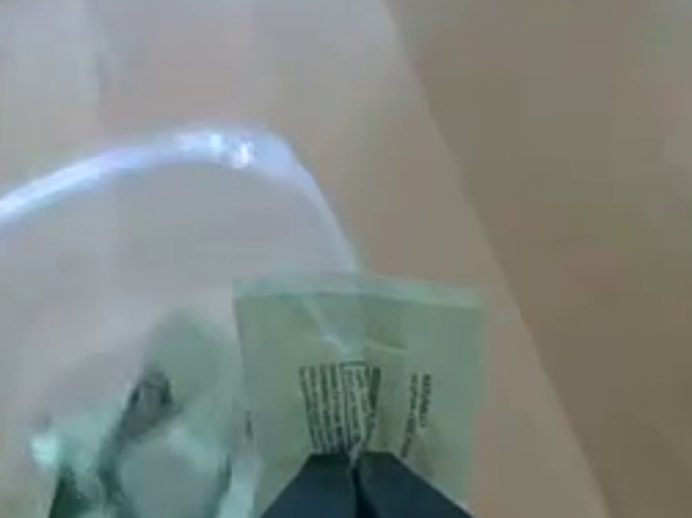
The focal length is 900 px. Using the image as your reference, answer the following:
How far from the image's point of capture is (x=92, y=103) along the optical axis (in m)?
0.284

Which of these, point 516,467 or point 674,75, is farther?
point 674,75

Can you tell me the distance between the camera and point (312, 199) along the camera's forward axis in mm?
246

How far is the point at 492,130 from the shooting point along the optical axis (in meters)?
0.254

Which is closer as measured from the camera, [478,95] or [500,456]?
[500,456]

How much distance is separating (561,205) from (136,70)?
0.142 m

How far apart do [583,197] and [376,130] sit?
0.060m

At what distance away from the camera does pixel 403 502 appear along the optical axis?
88 mm

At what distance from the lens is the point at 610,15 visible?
27.0 centimetres

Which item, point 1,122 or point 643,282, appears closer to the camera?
point 643,282

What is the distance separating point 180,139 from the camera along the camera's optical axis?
0.886 feet

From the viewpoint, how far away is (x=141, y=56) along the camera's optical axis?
293mm

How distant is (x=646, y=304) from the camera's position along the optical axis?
0.713 feet

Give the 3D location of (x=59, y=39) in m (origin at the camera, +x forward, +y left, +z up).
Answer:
(0.304, 0.099, 0.075)

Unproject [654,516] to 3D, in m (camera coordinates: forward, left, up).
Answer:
(0.190, -0.064, -0.054)

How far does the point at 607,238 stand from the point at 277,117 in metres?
0.100

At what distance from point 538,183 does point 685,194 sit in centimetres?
3.5

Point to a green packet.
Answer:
(368,362)
